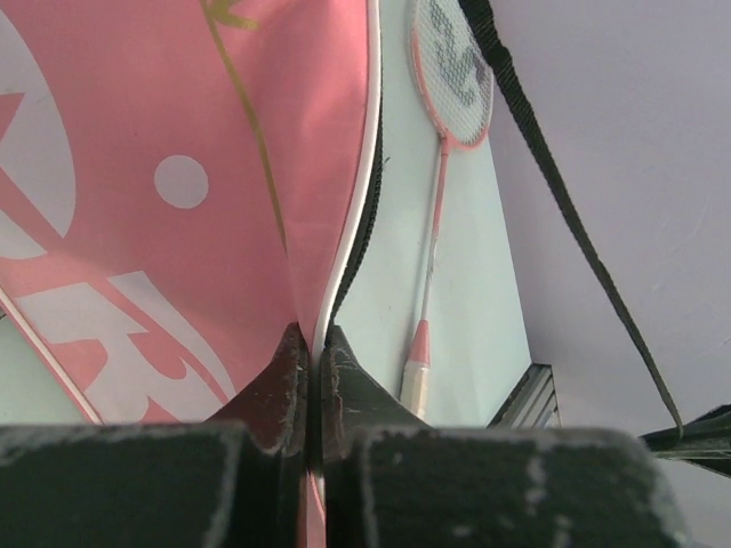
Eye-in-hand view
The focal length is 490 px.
Between the surface at (699, 222) and the surface at (153, 54), the distance is 27 inches.
From the viewpoint of this photo, the surface at (645, 426) is 31 inches away.
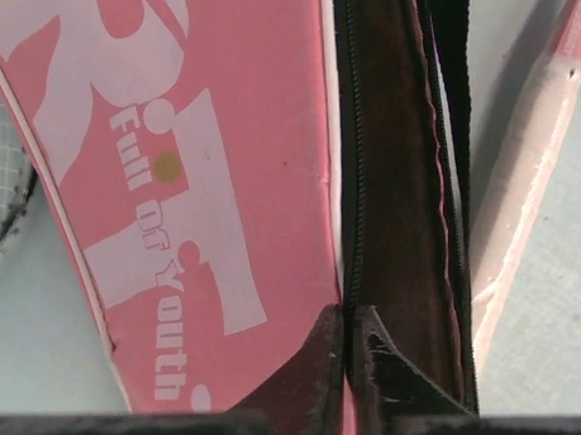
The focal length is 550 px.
Between the surface at (456, 18) and the surface at (314, 353), the distance is 8 inches.
From the viewpoint of this photo, the surface at (314, 353) is 4 inches away.
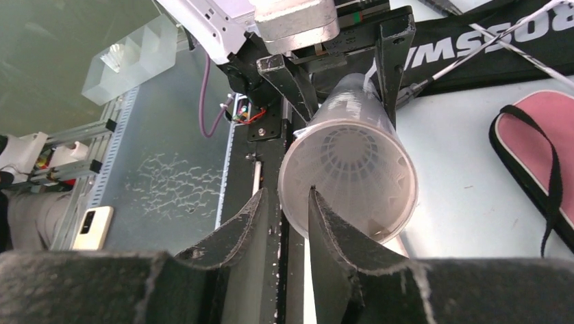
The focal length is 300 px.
Between the surface at (142, 160) and the surface at (512, 119), the distance is 28 inches.
From the viewpoint of this photo, the surface at (141, 239) is 23 inches away.
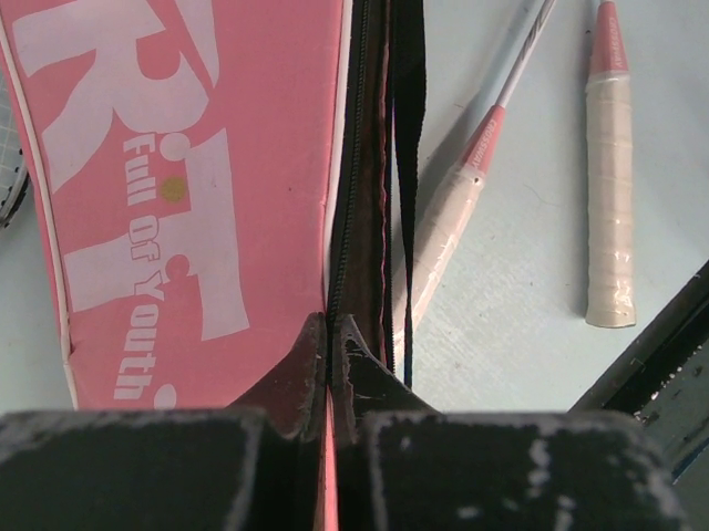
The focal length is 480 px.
Between the surface at (607, 342) and the surface at (219, 113), the distance is 12 inches.
From the viewpoint of this photo, the surface at (219, 113) is 7 inches away.
